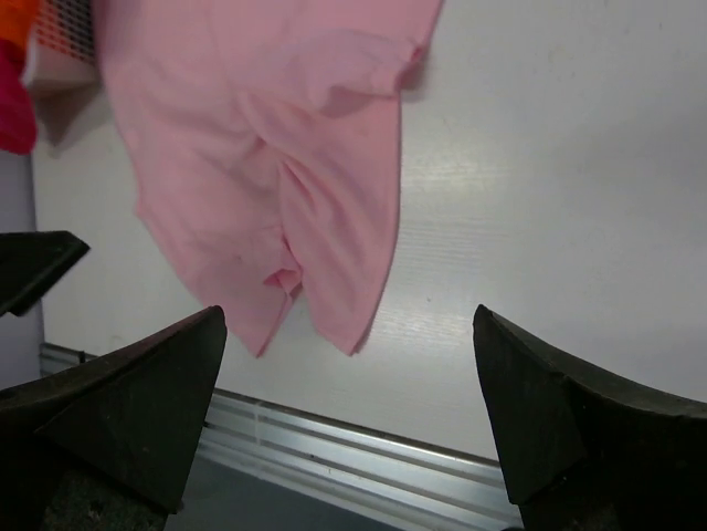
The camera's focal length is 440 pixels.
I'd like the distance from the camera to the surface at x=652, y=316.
I'd estimate 31.1 centimetres.
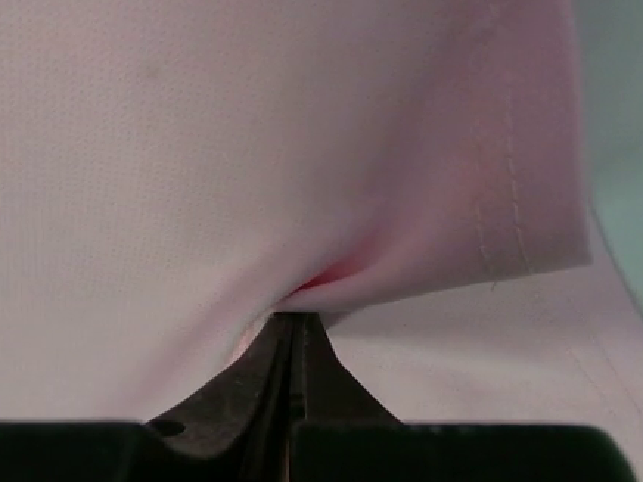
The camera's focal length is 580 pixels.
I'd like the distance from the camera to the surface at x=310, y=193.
I'd estimate 12.3 centimetres.
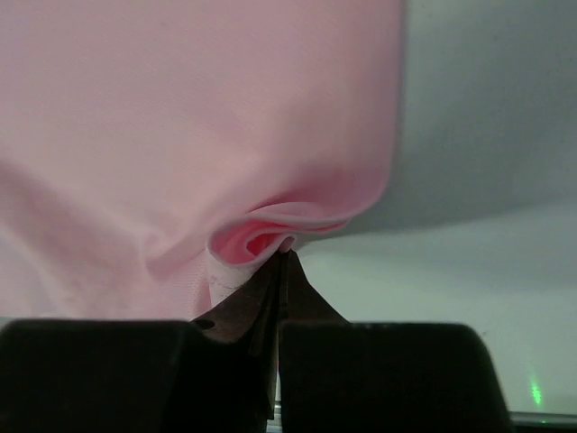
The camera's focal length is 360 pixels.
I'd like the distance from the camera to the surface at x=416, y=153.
I'd estimate 11.3 centimetres.
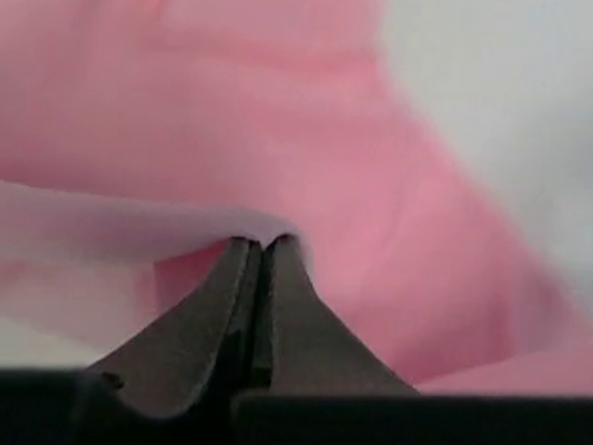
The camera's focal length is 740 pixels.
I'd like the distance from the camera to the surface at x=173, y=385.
I'd estimate 7.5 centimetres.
